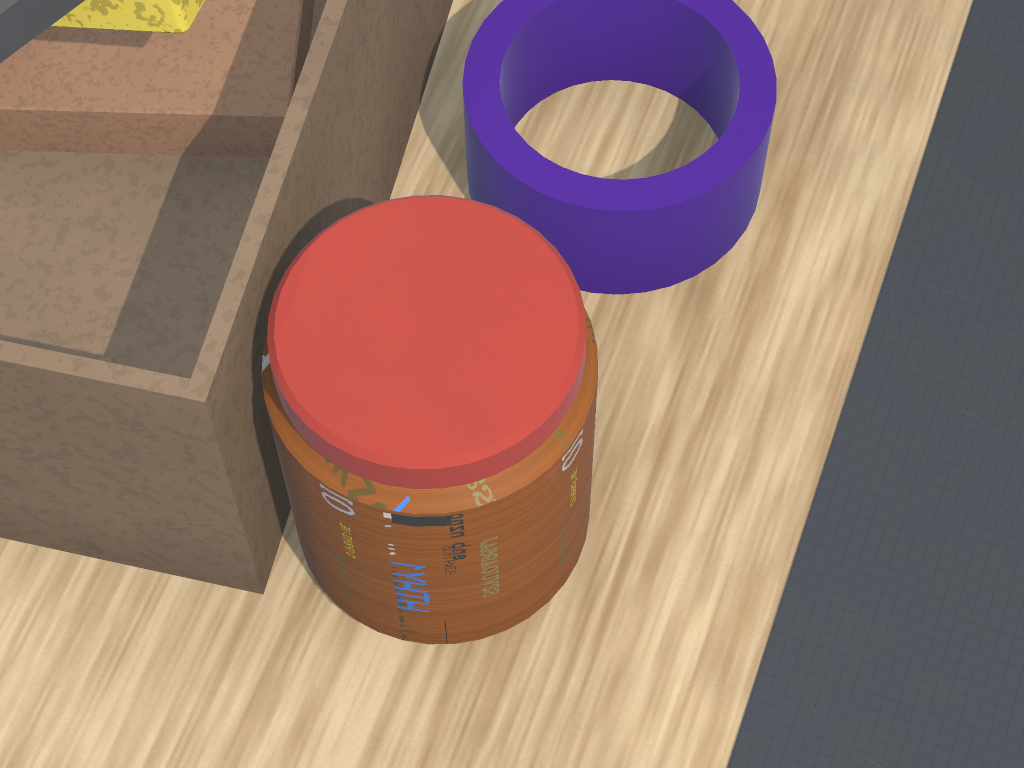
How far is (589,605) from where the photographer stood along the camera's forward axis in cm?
58.2

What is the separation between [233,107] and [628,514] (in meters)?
0.187

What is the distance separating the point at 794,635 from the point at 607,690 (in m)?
0.933

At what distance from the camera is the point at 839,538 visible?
151.6 cm

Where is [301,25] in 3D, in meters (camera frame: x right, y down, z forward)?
(-0.071, -0.121, 0.660)

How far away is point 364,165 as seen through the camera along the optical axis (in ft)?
1.986

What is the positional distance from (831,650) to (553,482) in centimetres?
100.5

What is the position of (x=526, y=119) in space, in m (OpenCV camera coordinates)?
(0.005, -0.091, 0.670)

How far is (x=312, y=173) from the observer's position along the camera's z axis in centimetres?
54.2

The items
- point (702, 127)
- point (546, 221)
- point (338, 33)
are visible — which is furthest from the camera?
point (702, 127)

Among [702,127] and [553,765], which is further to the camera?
[702,127]

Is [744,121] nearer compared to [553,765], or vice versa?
[553,765]

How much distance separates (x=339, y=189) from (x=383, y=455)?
0.126m

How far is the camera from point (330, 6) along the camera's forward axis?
541mm

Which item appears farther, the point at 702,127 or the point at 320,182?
the point at 702,127

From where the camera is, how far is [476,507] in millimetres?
494

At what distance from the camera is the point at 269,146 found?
65.3 cm

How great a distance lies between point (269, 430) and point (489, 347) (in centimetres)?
8.9

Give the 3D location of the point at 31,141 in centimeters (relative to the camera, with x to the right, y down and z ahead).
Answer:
(-16.2, -8.2, 65.6)

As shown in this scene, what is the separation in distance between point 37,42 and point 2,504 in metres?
0.171

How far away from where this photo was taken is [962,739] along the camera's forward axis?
4.711 feet

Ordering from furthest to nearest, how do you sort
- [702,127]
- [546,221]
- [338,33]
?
[702,127], [546,221], [338,33]

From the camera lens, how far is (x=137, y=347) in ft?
2.045
